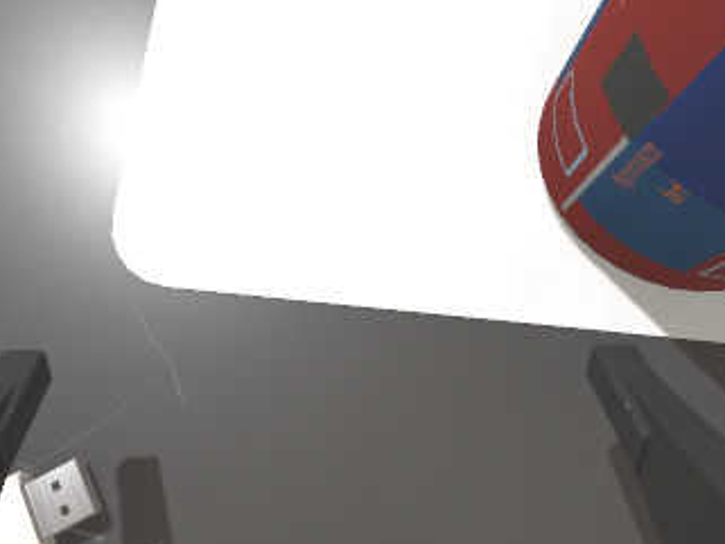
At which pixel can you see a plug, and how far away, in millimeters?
[32,522], 143 millimeters

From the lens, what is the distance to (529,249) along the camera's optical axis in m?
0.17

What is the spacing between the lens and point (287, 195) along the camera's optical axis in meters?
0.17

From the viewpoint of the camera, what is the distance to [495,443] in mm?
157

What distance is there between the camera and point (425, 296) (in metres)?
0.16

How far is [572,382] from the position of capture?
0.16 meters

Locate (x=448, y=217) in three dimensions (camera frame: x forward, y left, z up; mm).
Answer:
(167, -19, 14)

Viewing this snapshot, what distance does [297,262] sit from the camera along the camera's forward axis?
0.538ft

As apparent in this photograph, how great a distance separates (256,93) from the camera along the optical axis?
174 millimetres

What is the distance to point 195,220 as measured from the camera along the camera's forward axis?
0.17 m
